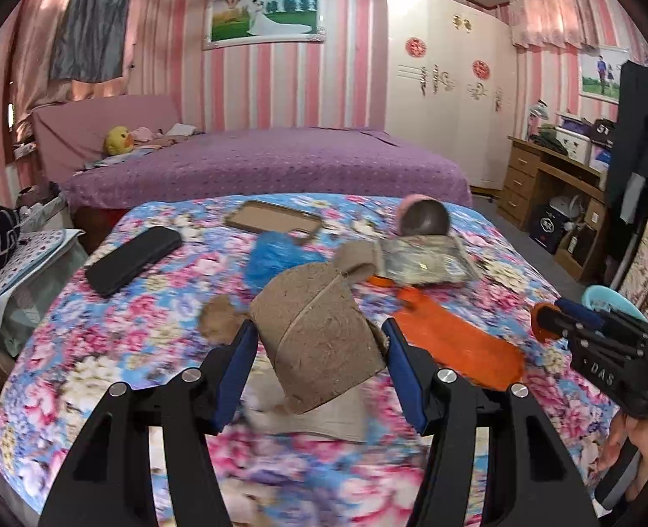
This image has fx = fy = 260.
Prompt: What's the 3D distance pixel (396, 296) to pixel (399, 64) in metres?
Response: 2.41 m

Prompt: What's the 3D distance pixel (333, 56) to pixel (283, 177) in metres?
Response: 2.24 m

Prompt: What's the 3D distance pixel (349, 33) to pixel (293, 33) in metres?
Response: 0.59 m

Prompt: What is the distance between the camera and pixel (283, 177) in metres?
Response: 0.96 m

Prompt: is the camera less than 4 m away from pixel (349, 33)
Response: Yes

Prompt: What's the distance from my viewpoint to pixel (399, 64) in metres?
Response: 1.77 m

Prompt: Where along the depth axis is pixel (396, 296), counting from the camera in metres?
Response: 0.27 m

